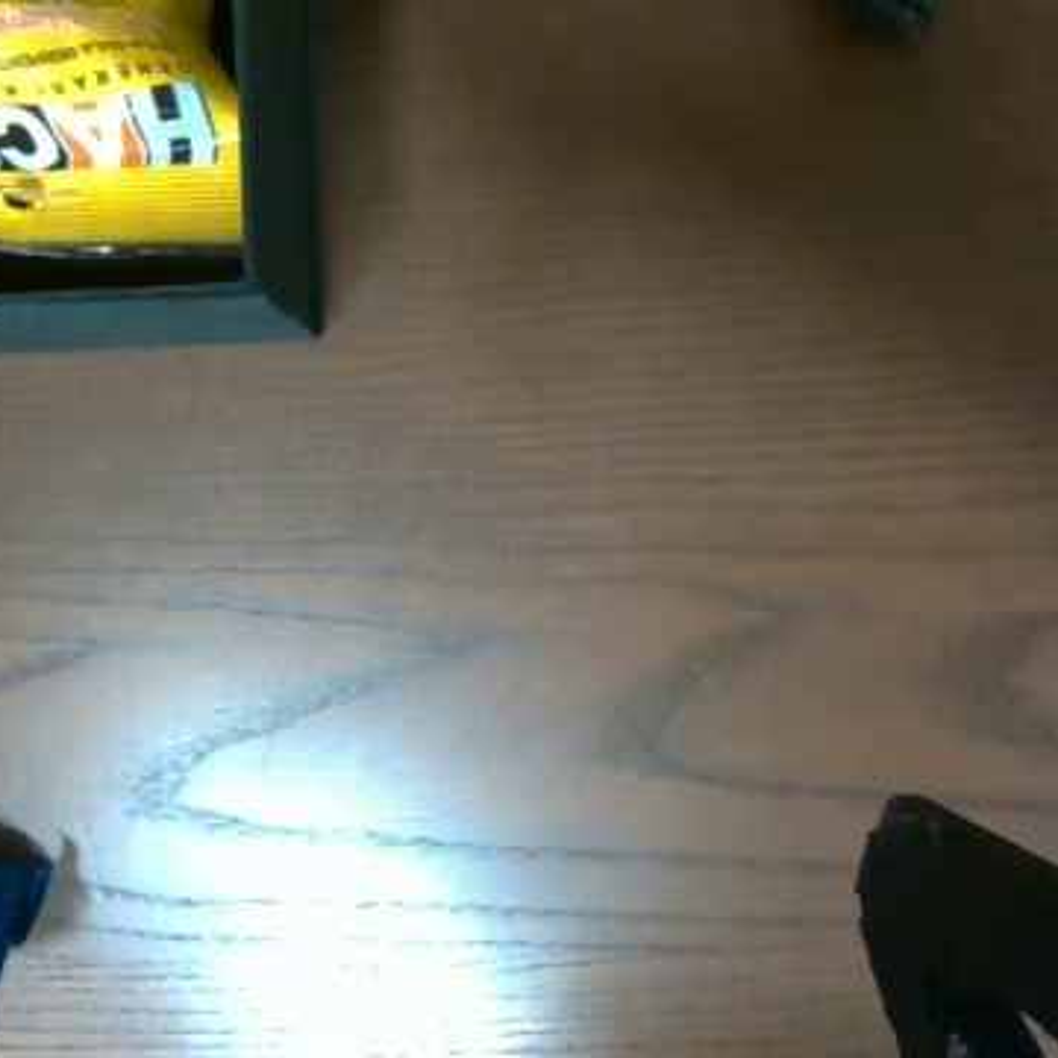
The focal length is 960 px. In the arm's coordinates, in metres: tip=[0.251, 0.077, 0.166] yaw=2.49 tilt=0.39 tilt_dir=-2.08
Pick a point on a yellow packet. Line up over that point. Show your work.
Yellow packet: at (33, 133)
Going straight down, the gripper lands at: (432, 623)
Gap right in the image ≈ -0.091 m
Gap up in the image ≈ 0.119 m
Image right, in the arm's axes = (cos(yaw), sin(yaw)) = (cos(2.49), sin(2.49)) = (-0.795, 0.606)
Image up, in the arm's axes = (-sin(yaw), cos(yaw)) = (-0.606, -0.795)
Move = gap right · image right + gap up · image up = -0.091 · (-0.795, 0.606) + 0.119 · (-0.606, -0.795) = (0.000, -0.150) m
Goal = tip + move = (0.251, 0.077) + (0.000, -0.150) = (0.251, -0.073) m
Length of the move = √(0.000² + (-0.150)²) = 0.150 m
Lined up before the move (within 0.02 m)? 0.150 ≥ 0.02, so no
